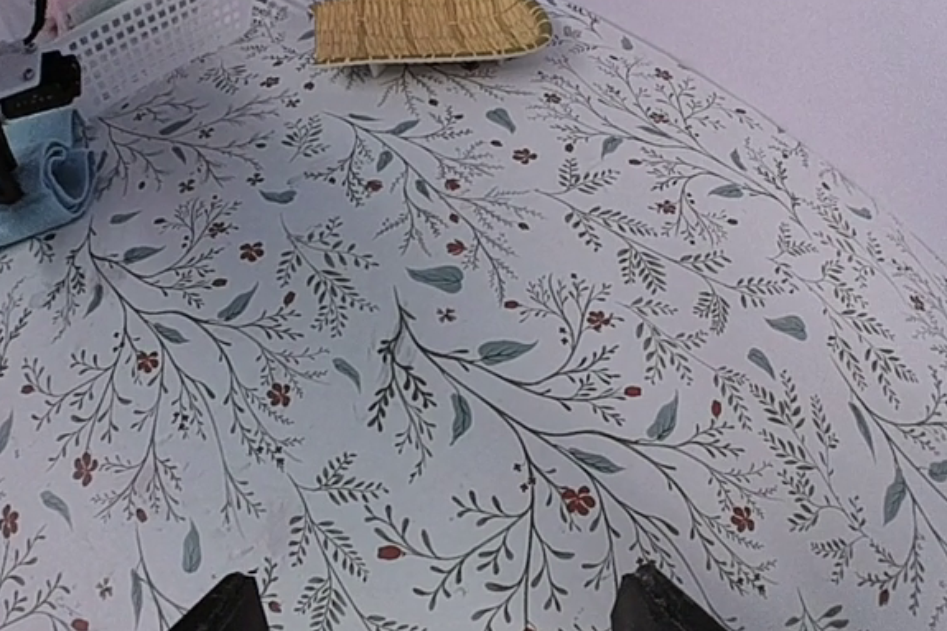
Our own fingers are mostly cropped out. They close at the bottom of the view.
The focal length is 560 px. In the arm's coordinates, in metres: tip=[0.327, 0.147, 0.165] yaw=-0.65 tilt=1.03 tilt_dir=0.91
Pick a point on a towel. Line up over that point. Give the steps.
Towel: at (55, 162)
Going straight down, the gripper lands at: (438, 627)
Error right in the image ≈ -0.282 m
Error up in the image ≈ 0.285 m
Image right, in the arm's axes = (cos(yaw), sin(yaw)) = (cos(-0.65), sin(-0.65)) = (0.796, -0.605)
Image up, in the arm's axes = (-sin(yaw), cos(yaw)) = (0.605, 0.796)
Move = error right × image right + error up × image up = -0.282 × (0.796, -0.605) + 0.285 × (0.605, 0.796) = (-0.052, 0.397) m
Target = tip + move = (0.327, 0.147) + (-0.052, 0.397) = (0.275, 0.544) m
Length of the move = √((-0.052)² + 0.397²) = 0.400 m
Lined up to begin with (within 0.02 m)? 0.400 ≥ 0.02, so no
